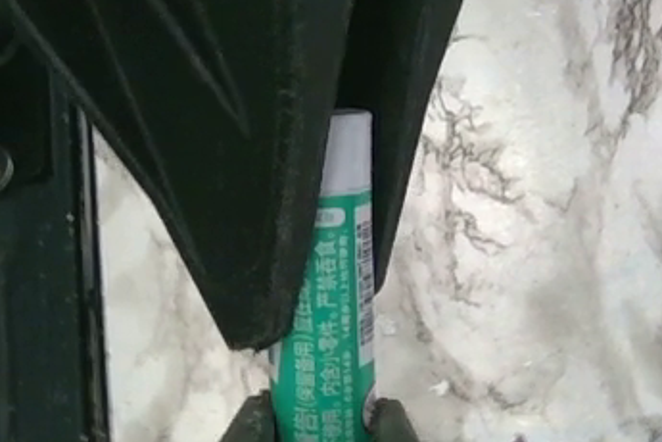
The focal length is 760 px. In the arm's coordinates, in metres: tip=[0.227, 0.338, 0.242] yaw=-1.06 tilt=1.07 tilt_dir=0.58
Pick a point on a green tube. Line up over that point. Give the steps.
Green tube: pixel (325, 358)
Where the gripper would land: (337, 415)
Error right in the picture ~ 0.003 m
Error up in the picture ~ 0.009 m
Picture right, in the arm's axes = (cos(yaw), sin(yaw)) = (cos(-1.06), sin(-1.06)) = (0.489, -0.872)
Picture up, in the arm's axes = (-sin(yaw), cos(yaw)) = (0.872, 0.489)
Move = error right * picture right + error up * picture up = 0.003 * (0.489, -0.872) + 0.009 * (0.872, 0.489) = (0.009, 0.002) m
New position = tip + move = (0.227, 0.338) + (0.009, 0.002) = (0.236, 0.340) m
Length of the move = sqrt(0.009**2 + 0.002**2) = 0.009 m
Lined up already (within 0.02 m)? 0.009 < 0.02, so yes
